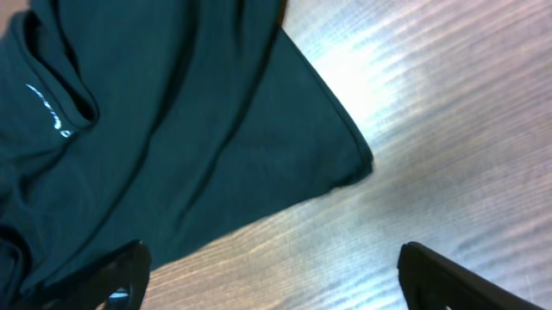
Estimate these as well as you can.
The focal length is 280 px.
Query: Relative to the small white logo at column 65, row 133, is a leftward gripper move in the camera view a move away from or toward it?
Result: Toward
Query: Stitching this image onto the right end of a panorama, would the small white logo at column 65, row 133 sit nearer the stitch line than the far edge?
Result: Yes
